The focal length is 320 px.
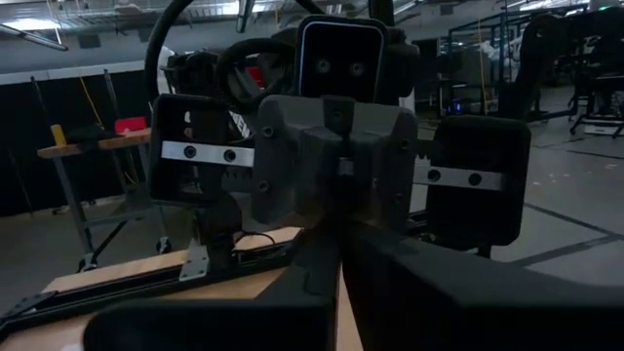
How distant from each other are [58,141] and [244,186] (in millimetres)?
2802

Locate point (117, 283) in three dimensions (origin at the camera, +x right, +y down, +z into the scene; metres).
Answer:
(-0.383, 0.204, 0.609)

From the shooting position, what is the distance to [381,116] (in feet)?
0.443

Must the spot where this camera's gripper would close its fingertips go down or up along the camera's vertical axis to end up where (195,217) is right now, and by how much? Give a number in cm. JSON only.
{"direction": "down", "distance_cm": 5.2}

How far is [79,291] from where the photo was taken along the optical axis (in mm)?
598

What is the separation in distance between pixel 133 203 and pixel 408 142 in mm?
3340

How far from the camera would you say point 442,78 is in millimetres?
4624

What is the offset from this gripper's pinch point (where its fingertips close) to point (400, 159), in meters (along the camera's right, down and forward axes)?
(0.027, -0.027, 0.027)

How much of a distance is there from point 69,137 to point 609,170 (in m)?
4.514

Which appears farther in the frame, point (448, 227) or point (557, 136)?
point (557, 136)

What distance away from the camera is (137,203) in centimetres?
294.9

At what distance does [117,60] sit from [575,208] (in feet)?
17.564

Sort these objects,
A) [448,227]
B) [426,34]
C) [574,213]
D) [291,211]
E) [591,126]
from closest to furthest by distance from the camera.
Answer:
[291,211]
[448,227]
[574,213]
[591,126]
[426,34]

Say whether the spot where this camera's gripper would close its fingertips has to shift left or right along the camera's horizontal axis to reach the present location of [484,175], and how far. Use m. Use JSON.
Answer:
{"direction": "right", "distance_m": 0.075}

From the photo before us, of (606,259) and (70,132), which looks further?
(70,132)

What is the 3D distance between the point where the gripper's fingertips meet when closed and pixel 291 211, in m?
0.030

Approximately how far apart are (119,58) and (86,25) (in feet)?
1.801

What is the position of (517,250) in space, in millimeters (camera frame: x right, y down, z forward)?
(1204, 425, 1851)

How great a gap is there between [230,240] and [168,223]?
2810 millimetres

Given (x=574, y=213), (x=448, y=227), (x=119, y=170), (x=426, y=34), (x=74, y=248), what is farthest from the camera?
(x=426, y=34)

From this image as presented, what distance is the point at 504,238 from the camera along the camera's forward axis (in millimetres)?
153

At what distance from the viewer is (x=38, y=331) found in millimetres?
524

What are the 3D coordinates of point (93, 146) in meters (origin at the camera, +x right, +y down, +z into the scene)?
(-1.620, -0.232, 2.293)

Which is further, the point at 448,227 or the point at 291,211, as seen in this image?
the point at 448,227

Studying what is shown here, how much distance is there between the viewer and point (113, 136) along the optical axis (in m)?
2.441

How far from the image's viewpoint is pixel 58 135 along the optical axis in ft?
7.441

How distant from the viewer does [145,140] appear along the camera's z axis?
8.050ft
